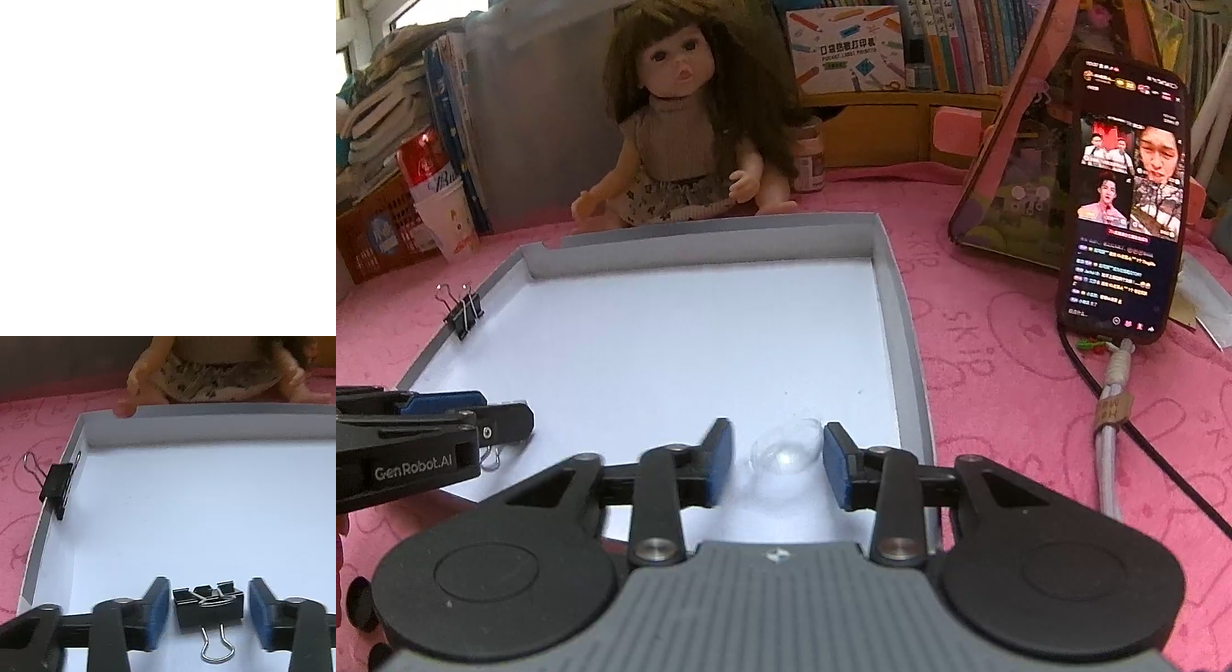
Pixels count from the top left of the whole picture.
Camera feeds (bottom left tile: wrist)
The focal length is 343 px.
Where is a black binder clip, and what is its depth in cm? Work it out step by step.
Location: (209, 608)
Endpoints: (181, 629), (240, 619)
Size in the image = sqrt((240 - 181)^2 + (629 - 619)^2) = 60 px
Physical size: about 3.0 cm
Depth = focal length * physical size / size in the image = 343 * 3.0 / 60 = 17.1 cm
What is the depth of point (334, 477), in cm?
26.3
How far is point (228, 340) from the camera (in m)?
0.33
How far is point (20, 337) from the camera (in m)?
0.34
